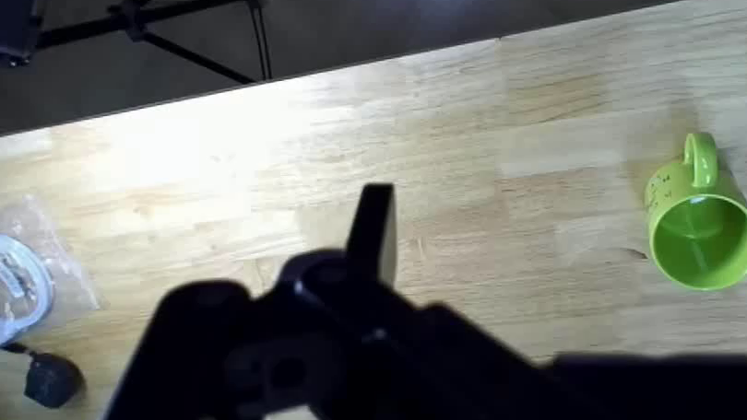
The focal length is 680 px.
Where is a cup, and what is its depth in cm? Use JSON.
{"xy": [695, 237], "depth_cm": 62.5}
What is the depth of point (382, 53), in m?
1.431
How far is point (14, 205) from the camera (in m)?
0.808
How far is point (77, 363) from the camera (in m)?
0.862
